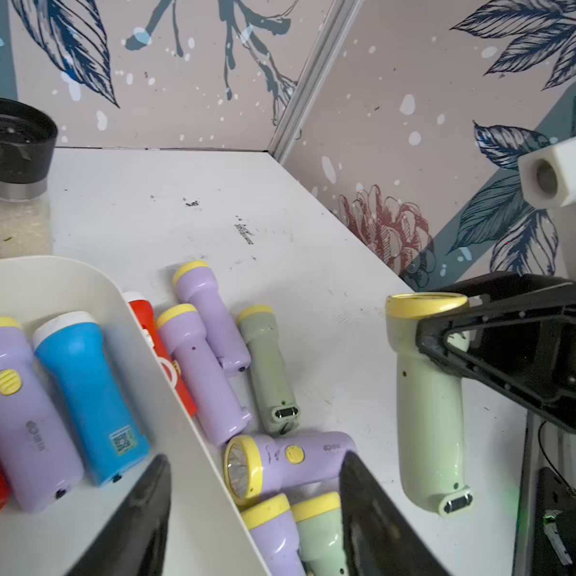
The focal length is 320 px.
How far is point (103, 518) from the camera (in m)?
0.22
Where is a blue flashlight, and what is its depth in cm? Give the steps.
Location: (68, 339)
Opposite edges: (56, 316), (127, 469)
Size in pixels = sqrt((127 - 56)^2 + (469 - 316)^2) = 169 px
Physical size: about 11.5 cm
Distance = focal length * physical size / size in pixels = 320 * 11.5 / 169 = 21.8 cm
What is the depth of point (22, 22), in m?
0.39
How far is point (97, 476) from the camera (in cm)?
21.4
